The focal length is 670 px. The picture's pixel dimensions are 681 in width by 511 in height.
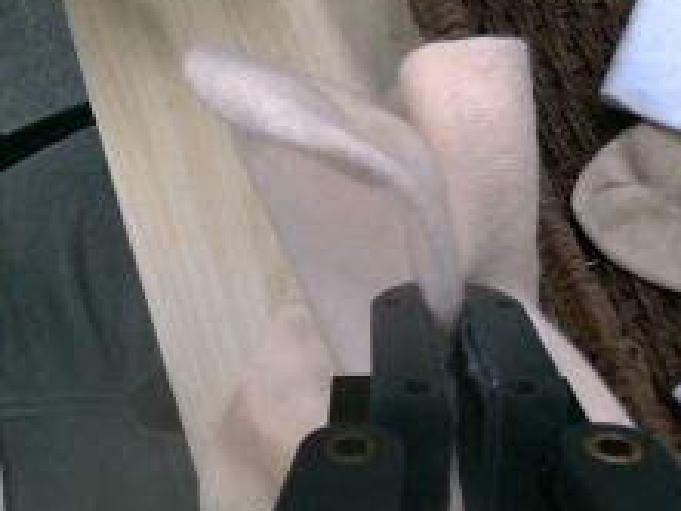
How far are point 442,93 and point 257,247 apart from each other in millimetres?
175

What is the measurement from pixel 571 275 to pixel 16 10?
1.404 meters

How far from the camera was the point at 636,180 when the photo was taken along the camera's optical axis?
244mm

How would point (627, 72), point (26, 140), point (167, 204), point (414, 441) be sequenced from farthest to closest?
point (26, 140) > point (167, 204) > point (627, 72) > point (414, 441)

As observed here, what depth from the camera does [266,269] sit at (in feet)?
0.954

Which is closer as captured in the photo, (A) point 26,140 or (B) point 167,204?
(B) point 167,204

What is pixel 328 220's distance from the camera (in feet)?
0.469

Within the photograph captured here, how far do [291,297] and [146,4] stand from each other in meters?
0.178

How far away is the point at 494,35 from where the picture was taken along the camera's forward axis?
0.932ft

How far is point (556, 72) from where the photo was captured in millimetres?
273

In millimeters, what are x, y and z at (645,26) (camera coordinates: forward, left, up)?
(254, -117, 87)

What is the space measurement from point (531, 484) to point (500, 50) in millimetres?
86

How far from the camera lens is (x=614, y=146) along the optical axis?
250mm

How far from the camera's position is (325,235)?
0.148 meters

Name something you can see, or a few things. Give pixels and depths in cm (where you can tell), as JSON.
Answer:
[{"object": "beige sock", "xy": [454, 161], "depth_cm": 13.2}, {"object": "pale worktop", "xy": [174, 69]}]

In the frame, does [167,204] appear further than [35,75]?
No

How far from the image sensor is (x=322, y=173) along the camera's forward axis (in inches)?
5.23

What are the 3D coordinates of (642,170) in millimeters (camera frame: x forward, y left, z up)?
(243, -112, 31)
